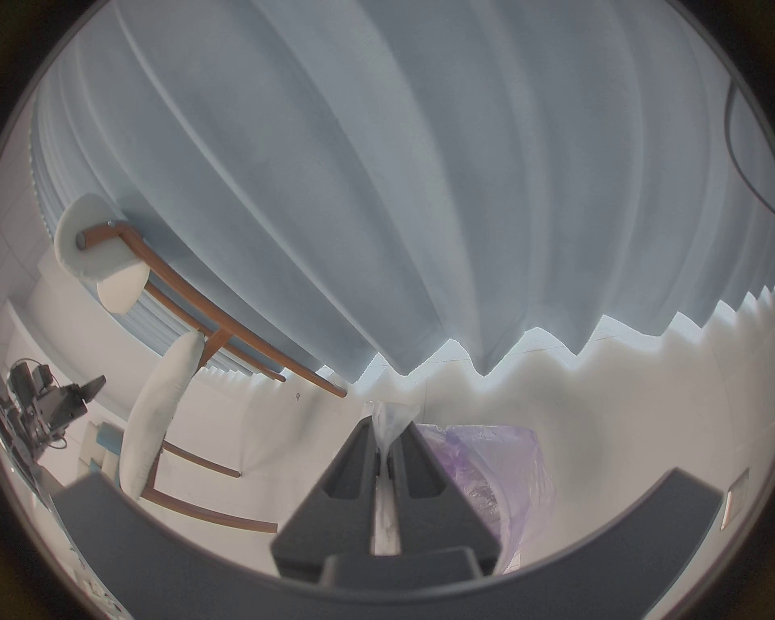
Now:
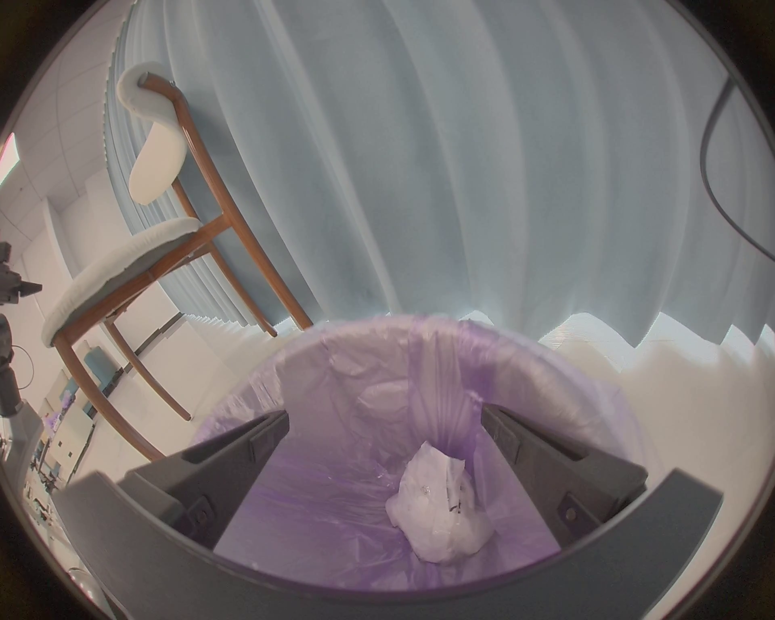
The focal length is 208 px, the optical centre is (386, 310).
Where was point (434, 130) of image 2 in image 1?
[394, 228]
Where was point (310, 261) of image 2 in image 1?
[309, 337]
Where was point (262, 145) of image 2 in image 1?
[234, 258]
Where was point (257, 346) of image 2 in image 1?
[273, 390]
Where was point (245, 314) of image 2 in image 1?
[246, 366]
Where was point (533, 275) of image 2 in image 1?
[487, 336]
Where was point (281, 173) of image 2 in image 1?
[262, 278]
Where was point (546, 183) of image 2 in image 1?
[493, 282]
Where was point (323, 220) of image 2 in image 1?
[311, 305]
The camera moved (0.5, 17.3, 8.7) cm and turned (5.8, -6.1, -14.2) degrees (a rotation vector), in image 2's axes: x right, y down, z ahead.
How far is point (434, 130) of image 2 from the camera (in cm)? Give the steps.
Same point in image 1: (394, 228)
Lens distortion: too large to triangulate
Estimated depth ≈ 23.8 cm
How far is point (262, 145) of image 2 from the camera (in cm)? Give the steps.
Same point in image 1: (234, 258)
Lens distortion: too large to triangulate
Estimated depth ≈ 27.8 cm
